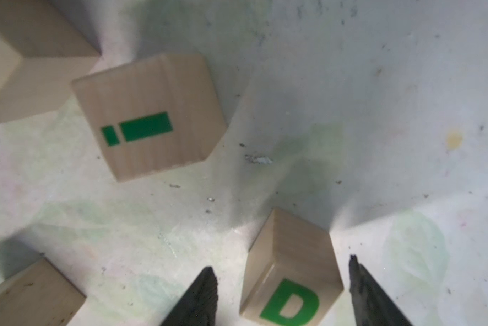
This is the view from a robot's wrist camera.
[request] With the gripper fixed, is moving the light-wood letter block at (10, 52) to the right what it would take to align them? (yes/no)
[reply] Yes.
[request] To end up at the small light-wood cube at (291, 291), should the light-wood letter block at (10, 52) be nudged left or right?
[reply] Right.
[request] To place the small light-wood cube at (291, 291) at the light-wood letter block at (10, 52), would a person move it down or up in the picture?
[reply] Up.
